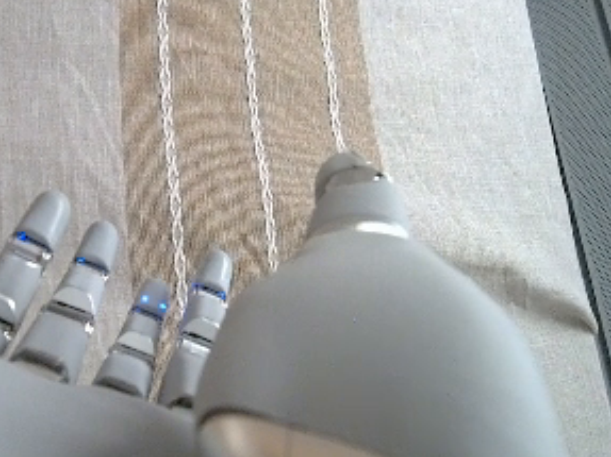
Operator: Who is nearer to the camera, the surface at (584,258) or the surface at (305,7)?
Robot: the surface at (305,7)
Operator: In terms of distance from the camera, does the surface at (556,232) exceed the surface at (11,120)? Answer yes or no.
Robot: yes
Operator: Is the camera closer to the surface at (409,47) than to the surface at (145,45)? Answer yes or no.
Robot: no
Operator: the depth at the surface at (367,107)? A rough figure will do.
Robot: 66 cm
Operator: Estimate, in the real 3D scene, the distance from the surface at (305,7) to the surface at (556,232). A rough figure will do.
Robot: 43 cm
